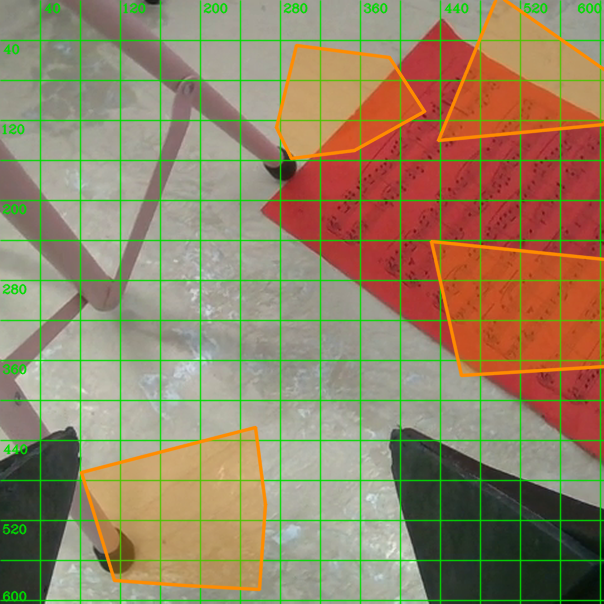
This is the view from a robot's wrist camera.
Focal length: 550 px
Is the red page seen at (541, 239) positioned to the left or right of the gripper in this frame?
right

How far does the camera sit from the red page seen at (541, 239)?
0.355 metres

